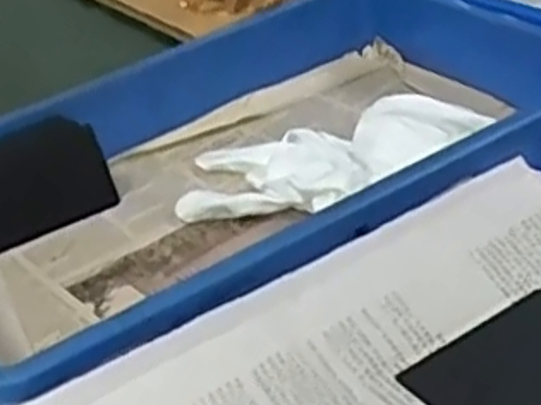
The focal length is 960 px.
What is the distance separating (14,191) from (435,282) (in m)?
0.27

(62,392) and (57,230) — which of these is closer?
(62,392)

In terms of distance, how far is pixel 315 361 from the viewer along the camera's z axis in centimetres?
39.5

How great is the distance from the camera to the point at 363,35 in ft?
2.25

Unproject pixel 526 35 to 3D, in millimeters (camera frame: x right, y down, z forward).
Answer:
(149, -97, 560)

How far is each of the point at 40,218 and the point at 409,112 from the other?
22.8 cm

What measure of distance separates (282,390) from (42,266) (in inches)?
8.60

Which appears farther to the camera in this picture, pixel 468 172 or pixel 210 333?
pixel 468 172

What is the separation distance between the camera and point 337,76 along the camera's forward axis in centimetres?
67.5

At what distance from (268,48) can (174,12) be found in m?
0.15

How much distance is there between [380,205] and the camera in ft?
1.48

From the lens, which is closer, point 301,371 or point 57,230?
point 301,371

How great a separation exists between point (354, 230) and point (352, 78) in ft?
0.81

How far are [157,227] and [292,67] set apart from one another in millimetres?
179

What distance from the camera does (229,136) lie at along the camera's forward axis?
2.079ft

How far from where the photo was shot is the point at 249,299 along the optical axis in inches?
16.30

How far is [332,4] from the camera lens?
0.67m

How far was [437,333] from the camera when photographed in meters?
0.41

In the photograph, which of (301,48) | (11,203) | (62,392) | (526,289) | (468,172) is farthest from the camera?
(301,48)

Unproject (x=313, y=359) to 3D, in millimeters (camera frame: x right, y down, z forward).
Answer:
(18, 64, 395)

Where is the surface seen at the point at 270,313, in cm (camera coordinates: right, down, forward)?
(0.0, 4.7, 40.8)

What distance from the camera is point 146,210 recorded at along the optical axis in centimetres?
58.8

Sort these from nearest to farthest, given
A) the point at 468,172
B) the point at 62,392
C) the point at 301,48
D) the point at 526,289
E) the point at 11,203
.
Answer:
the point at 62,392
the point at 526,289
the point at 468,172
the point at 11,203
the point at 301,48
